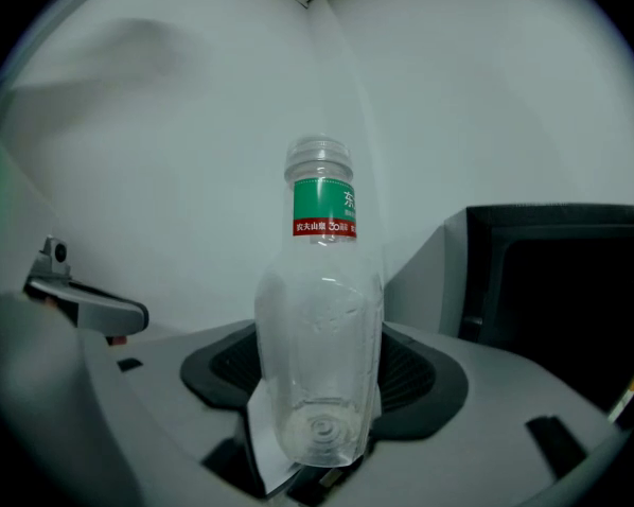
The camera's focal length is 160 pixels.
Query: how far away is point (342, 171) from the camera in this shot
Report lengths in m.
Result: 0.081
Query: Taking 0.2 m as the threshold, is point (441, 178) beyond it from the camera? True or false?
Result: true
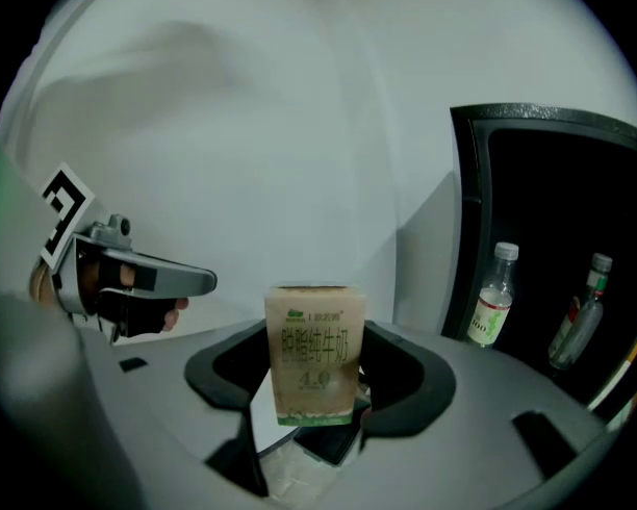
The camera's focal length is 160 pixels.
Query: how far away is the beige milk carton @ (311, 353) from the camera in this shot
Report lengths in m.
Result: 0.077
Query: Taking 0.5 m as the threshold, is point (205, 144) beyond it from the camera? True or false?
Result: false
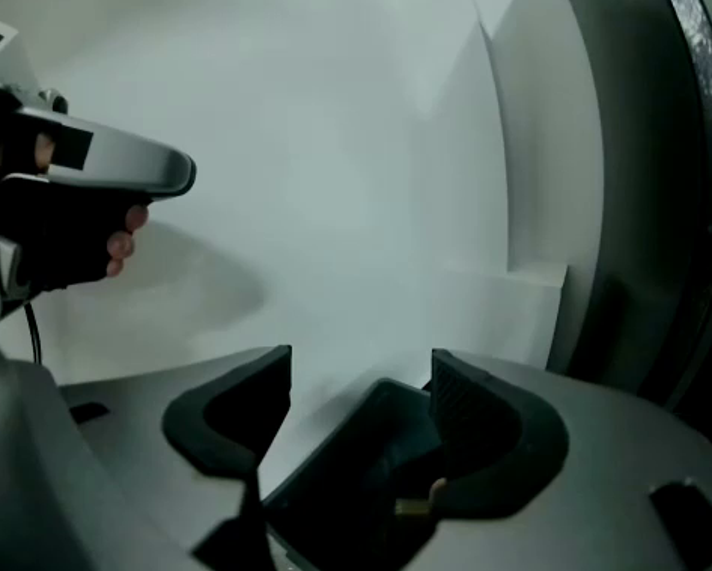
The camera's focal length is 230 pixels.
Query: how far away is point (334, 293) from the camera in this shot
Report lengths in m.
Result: 0.342
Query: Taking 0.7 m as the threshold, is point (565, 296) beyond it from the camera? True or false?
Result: false
